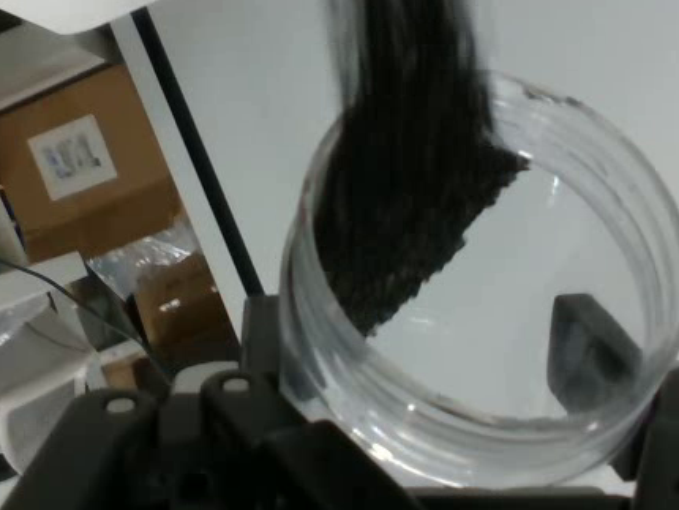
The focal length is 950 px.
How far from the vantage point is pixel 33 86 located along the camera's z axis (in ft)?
4.07

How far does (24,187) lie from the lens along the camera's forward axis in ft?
4.27

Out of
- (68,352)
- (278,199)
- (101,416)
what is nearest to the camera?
(101,416)

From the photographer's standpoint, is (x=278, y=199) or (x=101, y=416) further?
(x=278, y=199)

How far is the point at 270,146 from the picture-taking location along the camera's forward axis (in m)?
1.10

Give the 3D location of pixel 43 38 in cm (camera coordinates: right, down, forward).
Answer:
(-36.2, -26.5, 114.6)

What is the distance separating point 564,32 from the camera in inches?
40.07

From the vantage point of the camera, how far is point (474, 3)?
1025 millimetres

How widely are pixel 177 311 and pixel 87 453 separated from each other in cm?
173.6

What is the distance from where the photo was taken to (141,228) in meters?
1.29

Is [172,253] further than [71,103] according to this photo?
Yes

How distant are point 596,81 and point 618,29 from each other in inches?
2.23

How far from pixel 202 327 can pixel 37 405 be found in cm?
76.0

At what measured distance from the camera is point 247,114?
110.3 cm

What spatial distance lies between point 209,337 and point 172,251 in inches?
19.97

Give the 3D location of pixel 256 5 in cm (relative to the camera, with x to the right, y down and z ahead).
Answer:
(-9.5, -28.6, 108.1)

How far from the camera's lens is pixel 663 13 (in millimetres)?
1001
